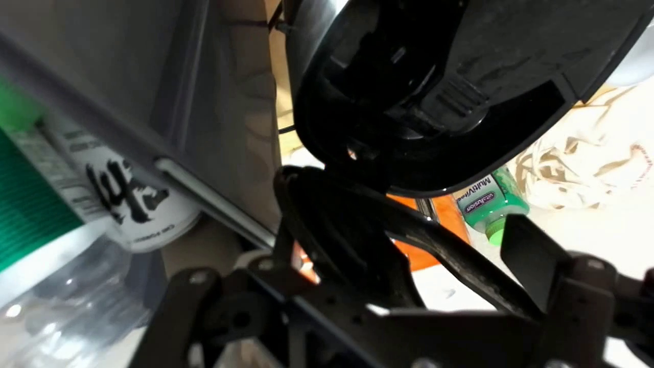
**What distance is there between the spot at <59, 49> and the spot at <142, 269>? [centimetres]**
12

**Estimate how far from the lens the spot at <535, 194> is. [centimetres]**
73

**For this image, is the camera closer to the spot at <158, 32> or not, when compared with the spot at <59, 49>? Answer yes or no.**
no

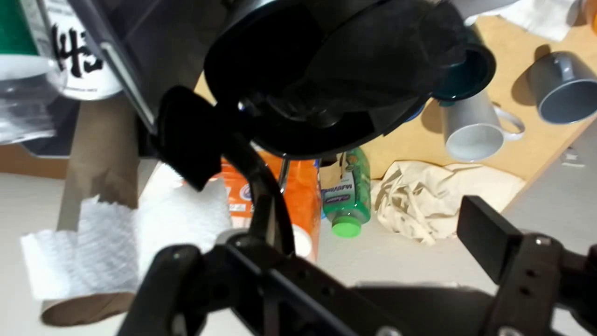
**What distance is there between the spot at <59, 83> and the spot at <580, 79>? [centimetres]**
63

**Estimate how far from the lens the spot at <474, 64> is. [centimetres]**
50

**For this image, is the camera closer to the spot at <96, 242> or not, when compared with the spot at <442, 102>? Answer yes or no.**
yes

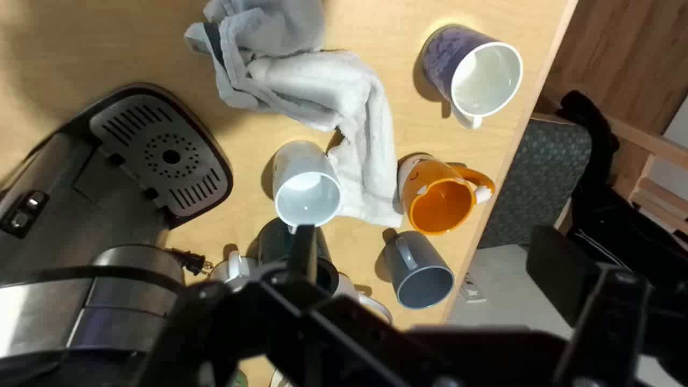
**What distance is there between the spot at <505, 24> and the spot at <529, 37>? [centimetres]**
4

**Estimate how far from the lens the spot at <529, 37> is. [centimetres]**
48

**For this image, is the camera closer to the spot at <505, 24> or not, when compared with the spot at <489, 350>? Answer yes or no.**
no

